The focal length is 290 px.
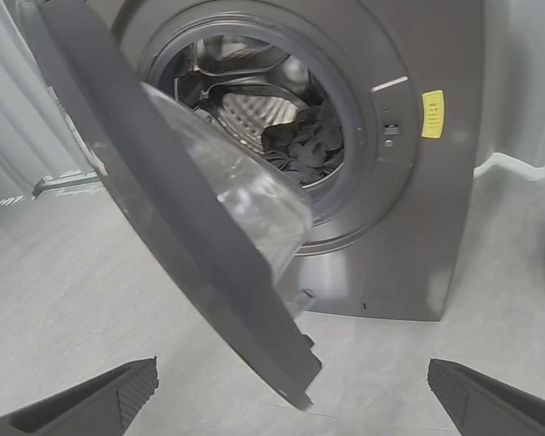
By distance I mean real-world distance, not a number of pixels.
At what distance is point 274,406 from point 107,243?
1027mm

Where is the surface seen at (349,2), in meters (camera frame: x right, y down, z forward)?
(0.071, -0.203, 0.230)

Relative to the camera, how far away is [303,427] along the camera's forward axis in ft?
1.623

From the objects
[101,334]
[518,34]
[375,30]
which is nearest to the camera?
[375,30]

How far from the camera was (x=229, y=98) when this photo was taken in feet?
2.255

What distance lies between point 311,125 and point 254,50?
21.9cm

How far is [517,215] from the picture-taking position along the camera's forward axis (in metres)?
0.675

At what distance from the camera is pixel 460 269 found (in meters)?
0.633

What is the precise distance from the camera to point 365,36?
0.250m

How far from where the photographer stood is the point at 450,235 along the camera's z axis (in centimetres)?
37.8

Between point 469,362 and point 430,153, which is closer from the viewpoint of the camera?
point 430,153

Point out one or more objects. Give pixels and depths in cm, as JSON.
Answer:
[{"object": "drum", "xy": [240, 100], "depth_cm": 67.9}]

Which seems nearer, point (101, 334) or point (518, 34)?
point (518, 34)

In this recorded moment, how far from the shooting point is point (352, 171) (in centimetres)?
36.7

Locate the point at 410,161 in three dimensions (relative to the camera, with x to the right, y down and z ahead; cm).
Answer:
(16.5, -6.8, 32.5)

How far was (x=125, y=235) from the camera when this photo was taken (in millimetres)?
1201

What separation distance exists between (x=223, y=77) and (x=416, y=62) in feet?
1.653

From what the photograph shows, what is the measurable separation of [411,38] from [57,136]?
199.2 centimetres
